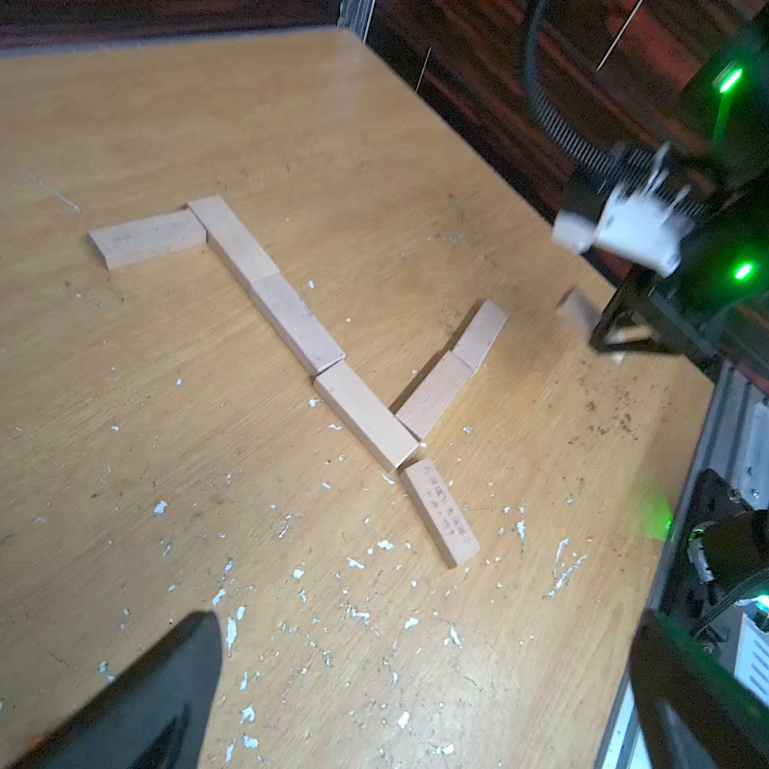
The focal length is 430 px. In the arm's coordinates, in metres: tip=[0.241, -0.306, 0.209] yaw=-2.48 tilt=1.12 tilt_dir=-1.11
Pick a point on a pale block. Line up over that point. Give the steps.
Pale block: pixel (344, 391)
Going straight down, the gripper lands at: (284, 678)
Gap right in the image ≈ 0.014 m
Gap up in the image ≈ 0.177 m
Image right, in the arm's axes = (cos(yaw), sin(yaw)) = (cos(-2.48), sin(-2.48)) = (-0.789, -0.614)
Image up, in the arm's axes = (-sin(yaw), cos(yaw)) = (0.614, -0.789)
Move = gap right × image right + gap up × image up = 0.014 × (-0.789, -0.614) + 0.177 × (0.614, -0.789) = (0.098, -0.148) m
Goal = tip + move = (0.241, -0.306) + (0.098, -0.148) = (0.339, -0.454) m
Distance to move = √(0.098² + (-0.148)²) = 0.178 m
Already lined up (within 0.02 m)? 0.178 ≥ 0.02, so no
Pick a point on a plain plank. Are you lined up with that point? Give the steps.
Plain plank: pixel (139, 241)
Going straight down, the gripper lands at: (284, 678)
Gap right in the image ≈ -0.156 m
Gap up in the image ≈ 0.258 m
Image right, in the arm's axes = (cos(yaw), sin(yaw)) = (cos(-2.48), sin(-2.48)) = (-0.789, -0.614)
Image up, in the arm's axes = (-sin(yaw), cos(yaw)) = (0.614, -0.789)
Move = gap right × image right + gap up × image up = -0.156 × (-0.789, -0.614) + 0.258 × (0.614, -0.789) = (0.281, -0.108) m
Goal = tip + move = (0.241, -0.306) + (0.281, -0.108) = (0.522, -0.414) m
Distance to move = √(0.281² + (-0.108)²) = 0.301 m
Lined up (within 0.02 m)? 0.301 ≥ 0.02, so no
